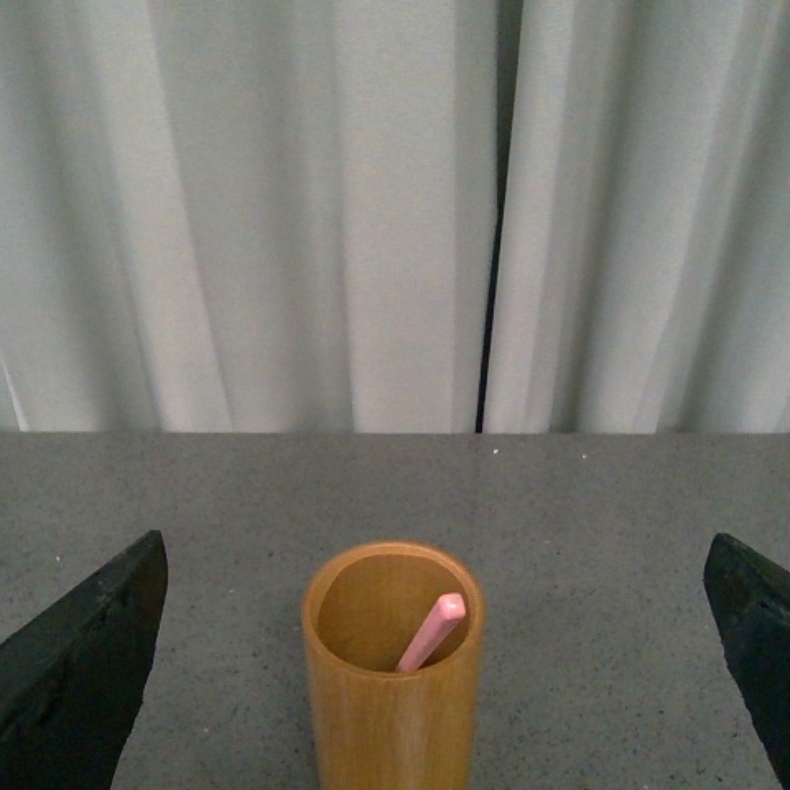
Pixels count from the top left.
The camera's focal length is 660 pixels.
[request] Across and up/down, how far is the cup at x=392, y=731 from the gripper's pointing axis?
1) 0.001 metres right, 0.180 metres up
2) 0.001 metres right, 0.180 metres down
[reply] 2
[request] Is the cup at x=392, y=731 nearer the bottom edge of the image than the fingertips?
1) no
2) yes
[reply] 2
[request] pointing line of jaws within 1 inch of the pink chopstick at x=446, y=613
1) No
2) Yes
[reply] 1
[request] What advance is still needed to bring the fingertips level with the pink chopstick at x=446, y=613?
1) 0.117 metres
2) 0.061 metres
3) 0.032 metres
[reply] 2
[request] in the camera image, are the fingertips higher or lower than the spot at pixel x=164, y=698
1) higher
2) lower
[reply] 1
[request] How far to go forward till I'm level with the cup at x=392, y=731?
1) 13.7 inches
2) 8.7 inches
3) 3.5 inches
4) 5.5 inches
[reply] 3
